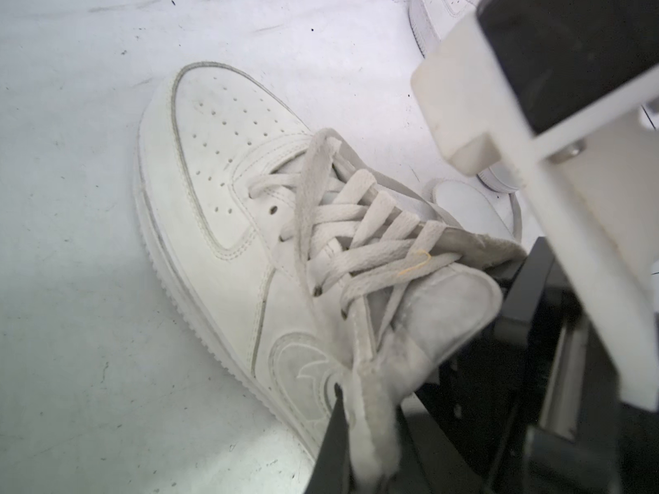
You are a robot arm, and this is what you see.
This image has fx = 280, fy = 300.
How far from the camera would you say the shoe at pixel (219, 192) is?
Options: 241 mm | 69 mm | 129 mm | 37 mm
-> 129 mm
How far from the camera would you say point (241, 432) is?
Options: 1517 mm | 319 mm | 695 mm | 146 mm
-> 146 mm
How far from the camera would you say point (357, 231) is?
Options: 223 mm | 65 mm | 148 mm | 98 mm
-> 98 mm
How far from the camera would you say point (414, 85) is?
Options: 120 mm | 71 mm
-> 71 mm
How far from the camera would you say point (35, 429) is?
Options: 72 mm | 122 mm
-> 122 mm
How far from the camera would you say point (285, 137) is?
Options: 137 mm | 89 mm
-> 137 mm
